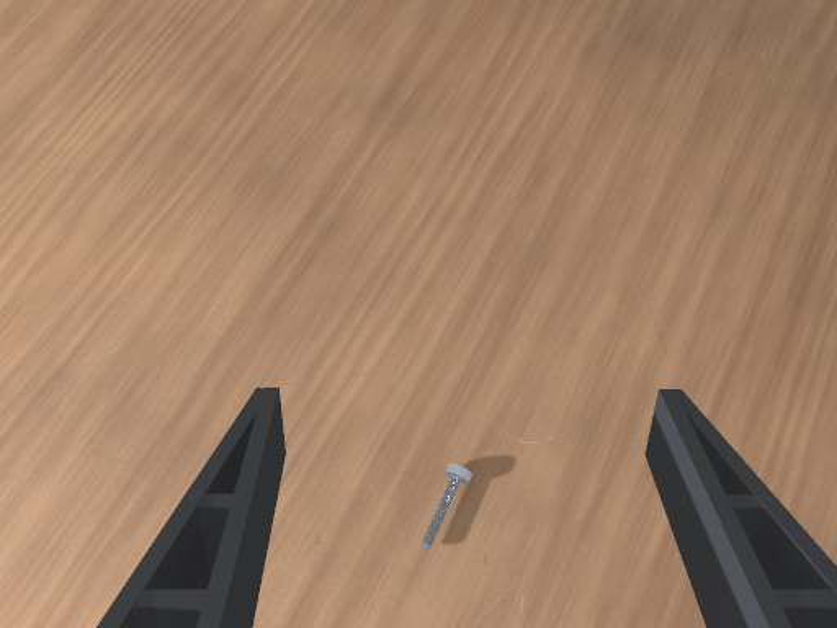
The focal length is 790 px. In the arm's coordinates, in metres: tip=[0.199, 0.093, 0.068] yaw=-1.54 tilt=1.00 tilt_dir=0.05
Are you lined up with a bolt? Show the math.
Bolt: at (445, 502)
Spot straight below the gripper: (456, 522)
Error right in the image ≈ -0.003 m
Error up in the image ≈ 0.004 m
Image right, in the arm's axes = (cos(yaw), sin(yaw)) = (cos(-1.54), sin(-1.54)) = (0.031, -1.000)
Image up, in the arm's axes = (-sin(yaw), cos(yaw)) = (1.000, 0.031)
Move = error right * image right + error up * image up = -0.003 * (0.031, -1.000) + 0.004 * (1.000, 0.031) = (0.004, 0.003) m
Goal = tip + move = (0.199, 0.093) + (0.004, 0.003) = (0.203, 0.096) m
Distance to move = sqrt(0.004^2 + 0.003^2) = 0.005 m
Lined up (within 0.02 m)? 0.005 < 0.02, so yes
